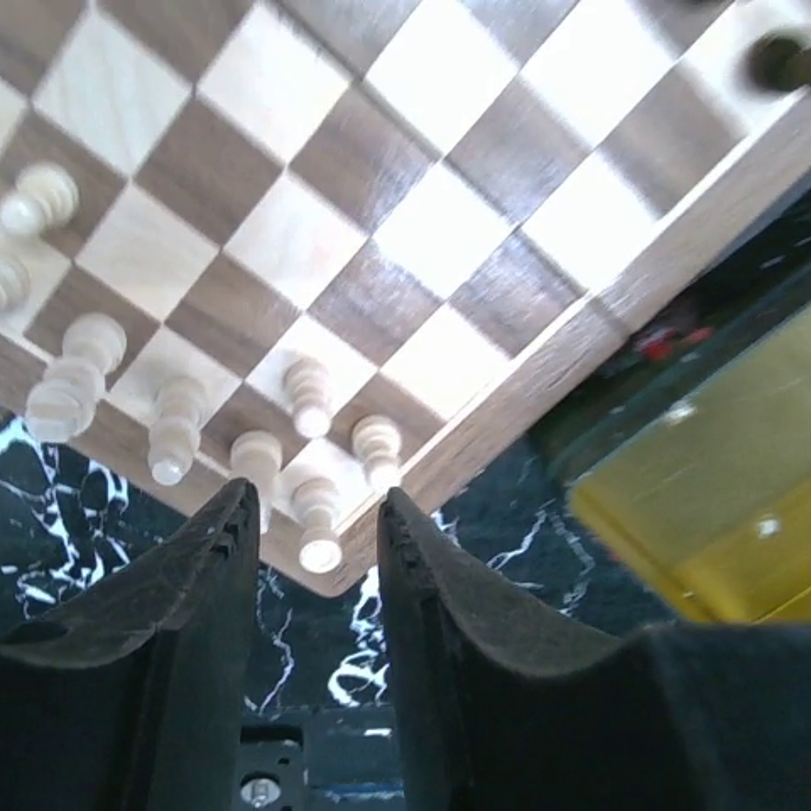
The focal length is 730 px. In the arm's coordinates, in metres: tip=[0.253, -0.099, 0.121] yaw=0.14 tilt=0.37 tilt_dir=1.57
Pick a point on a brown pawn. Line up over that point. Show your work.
Brown pawn: pixel (789, 66)
Spot straight below the gripper: (303, 334)
Gap right in the image ≈ 0.122 m
Gap up in the image ≈ 0.077 m
Image right, in the arm's axes = (cos(yaw), sin(yaw)) = (cos(0.14), sin(0.14)) = (0.990, 0.140)
Image up, in the arm's axes = (-sin(yaw), cos(yaw)) = (-0.140, 0.990)
Move = gap right × image right + gap up × image up = 0.122 × (0.990, 0.140) + 0.077 × (-0.140, 0.990) = (0.110, 0.093) m
Target = tip + move = (0.253, -0.099) + (0.110, 0.093) = (0.363, -0.006) m
Length of the move = √(0.110² + 0.093²) = 0.144 m
Lined up before the move (within 0.02 m)? 0.144 ≥ 0.02, so no
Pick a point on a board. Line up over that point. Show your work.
Board: pixel (411, 186)
Spot straight below the gripper: (303, 334)
Gap right in the image ≈ 0.030 m
Gap up in the image ≈ 0.044 m
Image right, in the arm's axes = (cos(yaw), sin(yaw)) = (cos(0.14), sin(0.14)) = (0.990, 0.140)
Image up, in the arm's axes = (-sin(yaw), cos(yaw)) = (-0.140, 0.990)
Move = gap right × image right + gap up × image up = 0.030 × (0.990, 0.140) + 0.044 × (-0.140, 0.990) = (0.024, 0.048) m
Target = tip + move = (0.253, -0.099) + (0.024, 0.048) = (0.277, -0.051) m
Length of the move = √(0.024² + 0.048²) = 0.054 m
Lined up before the move (within 0.02 m)? 0.054 ≥ 0.02, so no
